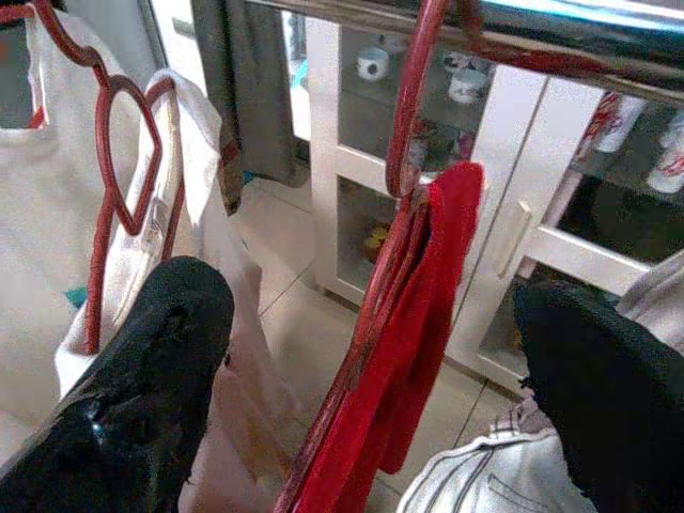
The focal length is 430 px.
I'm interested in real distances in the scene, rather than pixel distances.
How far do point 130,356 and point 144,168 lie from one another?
236mm

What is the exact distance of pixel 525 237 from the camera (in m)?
0.665

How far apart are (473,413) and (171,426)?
99.6cm

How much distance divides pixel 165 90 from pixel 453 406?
88.5 centimetres

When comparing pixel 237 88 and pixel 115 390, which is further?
pixel 237 88

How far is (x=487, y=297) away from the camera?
790 millimetres

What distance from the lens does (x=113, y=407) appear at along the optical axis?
0.060m

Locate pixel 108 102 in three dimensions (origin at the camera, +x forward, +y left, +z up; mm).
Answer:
(222, 119, 78)

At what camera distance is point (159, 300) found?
0.259 feet

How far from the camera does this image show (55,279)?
33.4cm

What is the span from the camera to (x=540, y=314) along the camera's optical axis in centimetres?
9.6

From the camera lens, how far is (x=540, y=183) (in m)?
0.599

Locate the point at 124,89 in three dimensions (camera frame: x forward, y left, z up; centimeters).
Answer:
(23.8, 11.9, 9.1)

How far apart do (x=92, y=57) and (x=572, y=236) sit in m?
0.635

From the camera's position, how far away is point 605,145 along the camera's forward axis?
0.585 meters

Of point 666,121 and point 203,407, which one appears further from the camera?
point 666,121

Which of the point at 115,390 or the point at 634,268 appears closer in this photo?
the point at 115,390

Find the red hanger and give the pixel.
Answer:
(401, 160)
